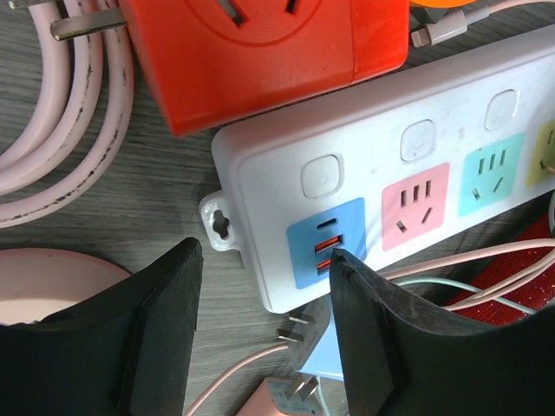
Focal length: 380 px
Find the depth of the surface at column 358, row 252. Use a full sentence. As far as I can tell, the surface at column 358, row 252 is 6.2 inches from the camera.
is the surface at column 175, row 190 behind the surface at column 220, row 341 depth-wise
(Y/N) N.
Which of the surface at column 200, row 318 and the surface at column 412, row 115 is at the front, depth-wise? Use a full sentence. Comparing the surface at column 200, row 318 and the surface at column 412, row 115, the smaller distance from the camera belongs to the surface at column 412, row 115.
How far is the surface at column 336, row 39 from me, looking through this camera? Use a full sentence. From where the picture was taken, the surface at column 336, row 39 is about 3.1 inches away.
